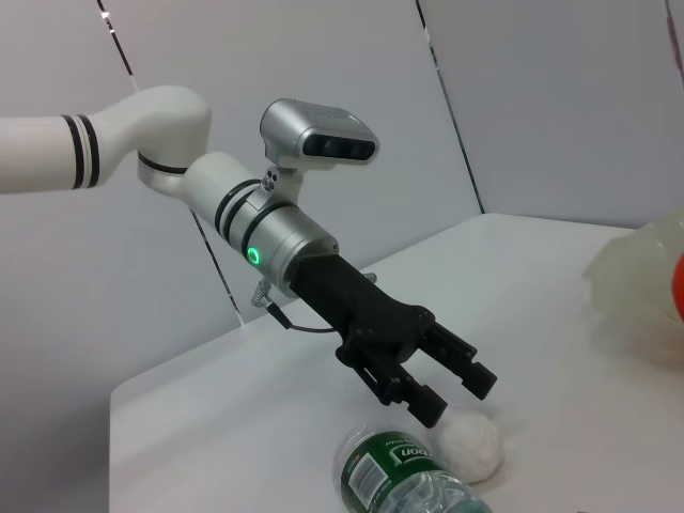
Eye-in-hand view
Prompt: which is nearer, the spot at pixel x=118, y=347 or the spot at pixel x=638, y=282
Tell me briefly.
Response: It looks like the spot at pixel x=638, y=282 is nearer.

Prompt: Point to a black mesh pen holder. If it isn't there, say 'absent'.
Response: absent

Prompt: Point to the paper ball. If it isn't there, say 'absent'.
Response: x=470, y=445

